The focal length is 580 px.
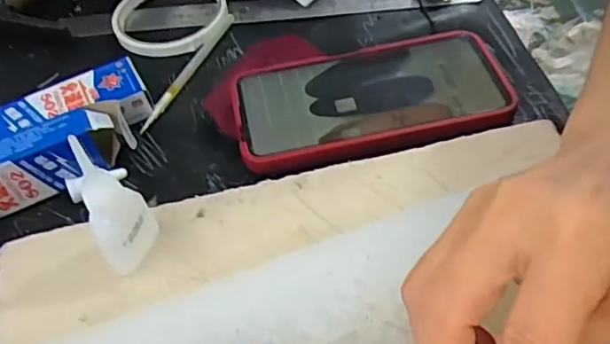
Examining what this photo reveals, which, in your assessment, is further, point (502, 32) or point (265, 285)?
point (502, 32)

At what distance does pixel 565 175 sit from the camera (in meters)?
0.200

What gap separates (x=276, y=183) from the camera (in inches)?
12.19

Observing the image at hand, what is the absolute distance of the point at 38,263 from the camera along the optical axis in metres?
0.293

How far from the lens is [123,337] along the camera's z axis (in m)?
0.239

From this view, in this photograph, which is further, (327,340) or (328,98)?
(328,98)

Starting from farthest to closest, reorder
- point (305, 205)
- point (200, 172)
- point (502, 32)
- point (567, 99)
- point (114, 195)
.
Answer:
point (567, 99) → point (502, 32) → point (200, 172) → point (305, 205) → point (114, 195)

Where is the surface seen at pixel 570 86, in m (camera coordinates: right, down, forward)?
(0.669, -0.216, 1.474)

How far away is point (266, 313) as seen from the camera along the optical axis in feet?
0.790

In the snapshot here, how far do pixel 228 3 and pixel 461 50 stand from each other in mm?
186

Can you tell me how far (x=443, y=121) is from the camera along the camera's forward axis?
1.108 ft

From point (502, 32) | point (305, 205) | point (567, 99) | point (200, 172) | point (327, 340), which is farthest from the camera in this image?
point (567, 99)

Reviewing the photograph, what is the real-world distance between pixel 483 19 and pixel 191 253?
0.272m

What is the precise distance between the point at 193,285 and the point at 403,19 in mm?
260

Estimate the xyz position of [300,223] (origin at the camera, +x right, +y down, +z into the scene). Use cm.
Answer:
(-0.2, 2.6, 29.3)

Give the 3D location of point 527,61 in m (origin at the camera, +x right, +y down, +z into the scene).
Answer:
(0.146, -0.072, 0.384)

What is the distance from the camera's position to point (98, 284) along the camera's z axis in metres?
0.281

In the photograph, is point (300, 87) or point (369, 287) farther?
point (300, 87)

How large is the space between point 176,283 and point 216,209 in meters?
0.044

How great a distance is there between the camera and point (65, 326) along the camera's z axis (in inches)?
10.61

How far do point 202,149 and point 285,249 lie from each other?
10.7cm

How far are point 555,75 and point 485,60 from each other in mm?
1264

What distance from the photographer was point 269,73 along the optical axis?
379 mm
